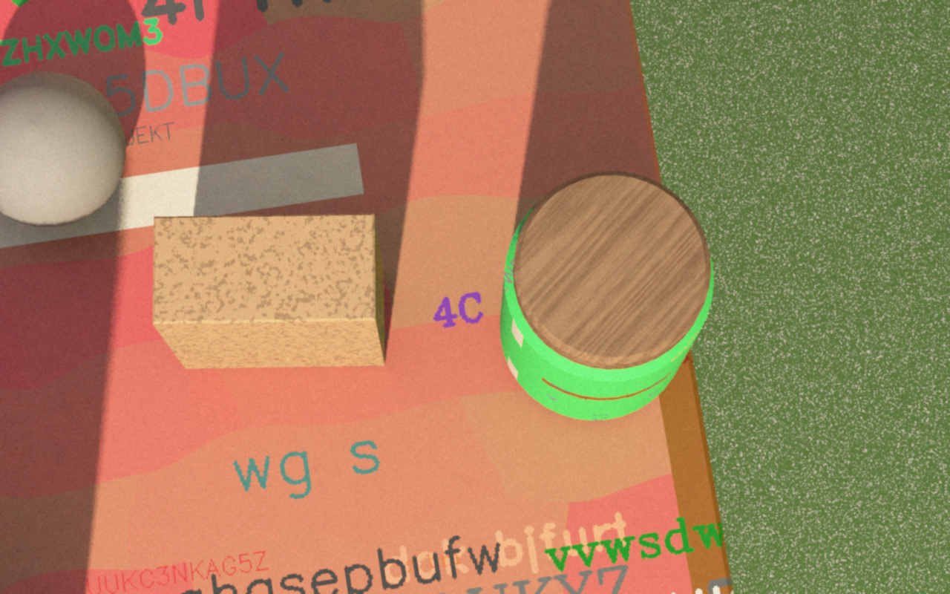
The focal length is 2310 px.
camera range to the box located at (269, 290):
0.77 metres.
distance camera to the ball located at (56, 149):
0.82 metres.
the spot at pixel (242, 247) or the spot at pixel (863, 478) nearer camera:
The spot at pixel (242, 247).
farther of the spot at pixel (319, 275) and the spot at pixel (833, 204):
The spot at pixel (833, 204).
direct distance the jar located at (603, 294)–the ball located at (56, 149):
0.21 metres.
